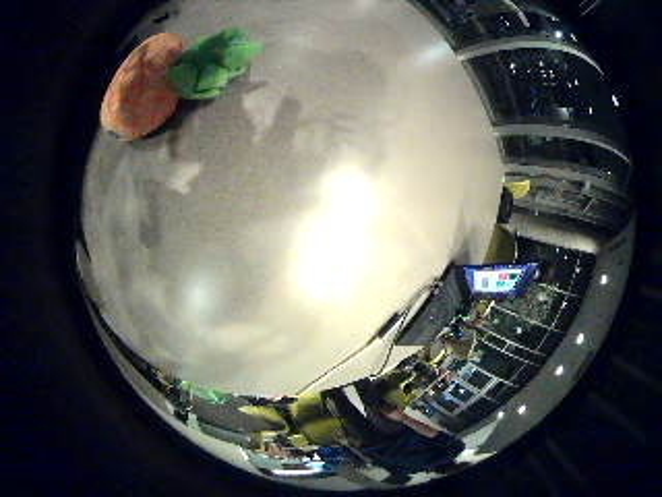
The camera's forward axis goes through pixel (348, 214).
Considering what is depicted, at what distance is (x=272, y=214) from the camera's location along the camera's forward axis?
13.4 cm

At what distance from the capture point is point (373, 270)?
212mm

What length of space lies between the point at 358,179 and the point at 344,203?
0.03 metres

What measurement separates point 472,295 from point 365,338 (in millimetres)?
480

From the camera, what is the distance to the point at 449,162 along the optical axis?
27.4 cm

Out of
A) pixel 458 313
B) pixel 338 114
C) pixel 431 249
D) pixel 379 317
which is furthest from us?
pixel 458 313

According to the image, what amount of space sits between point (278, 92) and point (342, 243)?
173 millimetres

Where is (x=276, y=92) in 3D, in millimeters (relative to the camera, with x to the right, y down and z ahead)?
(-70, -109, 115)

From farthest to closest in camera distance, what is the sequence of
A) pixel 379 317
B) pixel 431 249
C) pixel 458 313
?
pixel 458 313, pixel 431 249, pixel 379 317

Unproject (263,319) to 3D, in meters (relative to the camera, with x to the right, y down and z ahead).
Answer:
(-0.102, 0.131, 0.140)

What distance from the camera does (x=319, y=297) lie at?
17.4cm

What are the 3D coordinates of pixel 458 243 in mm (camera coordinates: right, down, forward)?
(291, 96, 363)

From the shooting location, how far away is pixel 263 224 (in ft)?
0.43

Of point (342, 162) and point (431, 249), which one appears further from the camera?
point (431, 249)

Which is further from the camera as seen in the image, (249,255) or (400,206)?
(400,206)

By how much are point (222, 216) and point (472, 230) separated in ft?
1.95

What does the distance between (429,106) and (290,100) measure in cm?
22.8

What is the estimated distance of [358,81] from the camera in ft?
0.50

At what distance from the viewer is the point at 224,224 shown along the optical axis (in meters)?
0.11

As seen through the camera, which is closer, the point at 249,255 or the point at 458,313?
the point at 249,255

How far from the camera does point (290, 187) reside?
0.14m

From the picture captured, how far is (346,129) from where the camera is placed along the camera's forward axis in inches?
6.20
